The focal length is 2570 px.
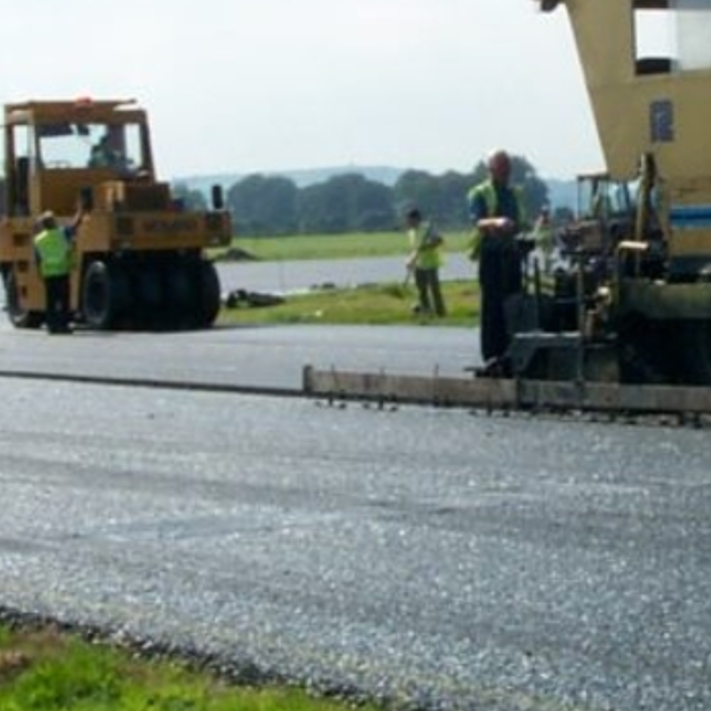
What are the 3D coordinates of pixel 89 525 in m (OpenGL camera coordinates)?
(-1.30, -0.83, -12.68)

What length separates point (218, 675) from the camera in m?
8.64

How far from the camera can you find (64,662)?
28.1 ft

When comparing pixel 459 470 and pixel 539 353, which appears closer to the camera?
pixel 459 470

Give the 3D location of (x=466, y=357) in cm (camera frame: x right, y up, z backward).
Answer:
(106, -2, -2456)

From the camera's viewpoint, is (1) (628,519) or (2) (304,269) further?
(2) (304,269)

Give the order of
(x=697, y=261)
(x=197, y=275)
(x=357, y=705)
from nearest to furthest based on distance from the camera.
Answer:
1. (x=357, y=705)
2. (x=697, y=261)
3. (x=197, y=275)

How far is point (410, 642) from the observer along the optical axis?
8.94 m

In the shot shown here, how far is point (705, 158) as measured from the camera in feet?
56.4

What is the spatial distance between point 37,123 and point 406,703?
28094mm

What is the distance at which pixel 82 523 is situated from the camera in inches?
503

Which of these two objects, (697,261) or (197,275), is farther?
(197,275)

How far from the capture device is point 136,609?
999 cm

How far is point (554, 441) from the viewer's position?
15656 mm

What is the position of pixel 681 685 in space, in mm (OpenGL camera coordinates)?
(1008, -1023, -7910)

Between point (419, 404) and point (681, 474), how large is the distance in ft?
17.7

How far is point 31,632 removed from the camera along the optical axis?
9.46 meters

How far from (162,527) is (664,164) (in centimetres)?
629

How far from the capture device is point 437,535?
1159 cm

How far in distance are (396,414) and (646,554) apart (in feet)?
24.7

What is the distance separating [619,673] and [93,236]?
2612 centimetres

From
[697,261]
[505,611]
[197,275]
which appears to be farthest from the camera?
[197,275]

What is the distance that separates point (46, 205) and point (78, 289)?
1527mm
